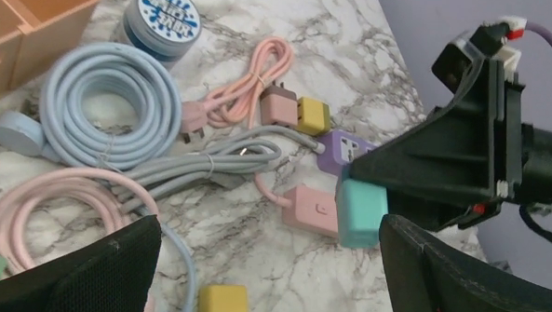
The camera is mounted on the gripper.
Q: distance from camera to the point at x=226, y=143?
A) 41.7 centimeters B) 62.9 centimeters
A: A
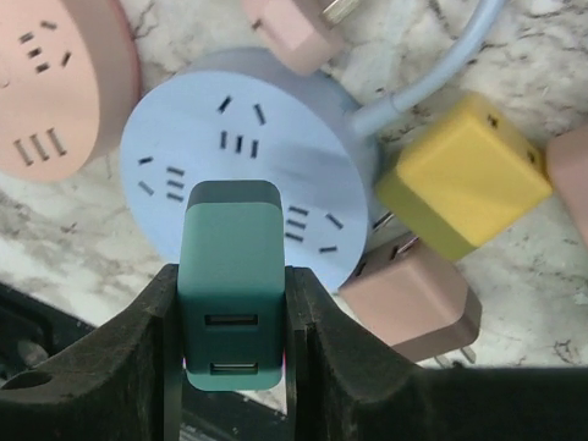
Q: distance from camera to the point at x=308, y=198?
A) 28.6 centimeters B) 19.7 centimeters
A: B
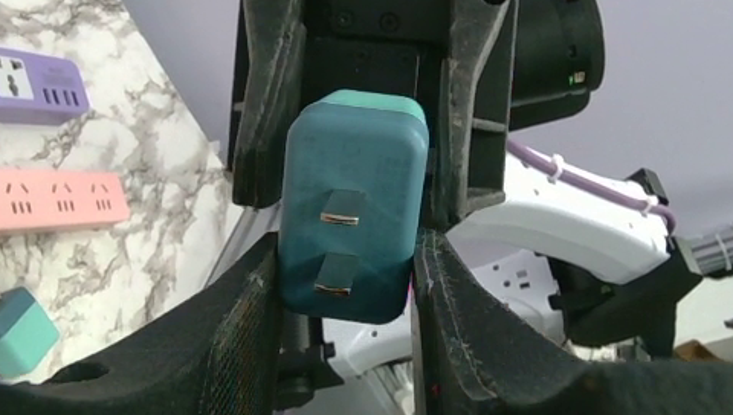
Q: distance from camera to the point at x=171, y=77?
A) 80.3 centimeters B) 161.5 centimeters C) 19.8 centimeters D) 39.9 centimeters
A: A
